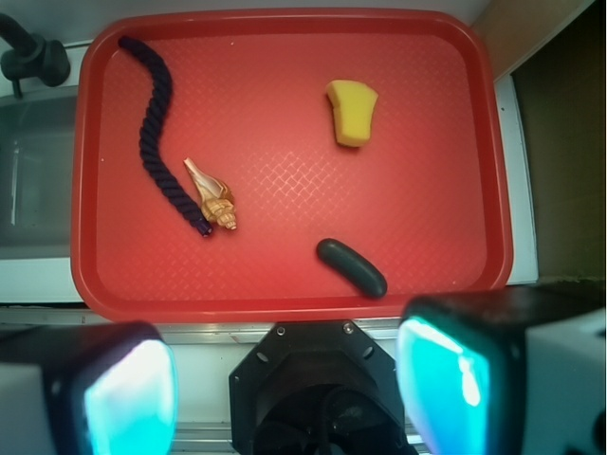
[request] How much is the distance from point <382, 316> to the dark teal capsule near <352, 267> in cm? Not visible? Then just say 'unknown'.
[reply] 5.0 cm or so.
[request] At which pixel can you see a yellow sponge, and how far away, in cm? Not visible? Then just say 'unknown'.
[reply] <352, 114>, 27.6 cm
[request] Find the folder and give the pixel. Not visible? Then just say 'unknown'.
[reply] unknown
